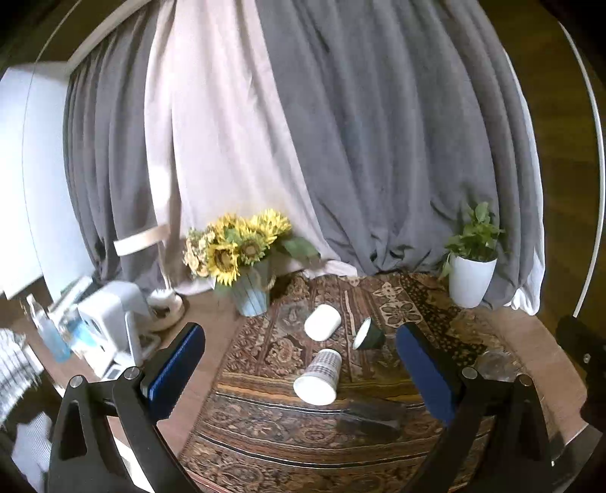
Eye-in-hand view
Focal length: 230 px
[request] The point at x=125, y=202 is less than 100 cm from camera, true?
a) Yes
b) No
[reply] a
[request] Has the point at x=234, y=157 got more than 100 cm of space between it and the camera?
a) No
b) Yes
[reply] a
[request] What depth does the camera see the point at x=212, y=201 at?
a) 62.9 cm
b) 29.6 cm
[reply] a
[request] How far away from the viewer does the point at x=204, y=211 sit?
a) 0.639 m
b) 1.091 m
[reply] a
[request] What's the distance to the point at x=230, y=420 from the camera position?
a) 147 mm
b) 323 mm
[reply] b
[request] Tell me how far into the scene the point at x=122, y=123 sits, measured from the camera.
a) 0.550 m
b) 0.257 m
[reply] a
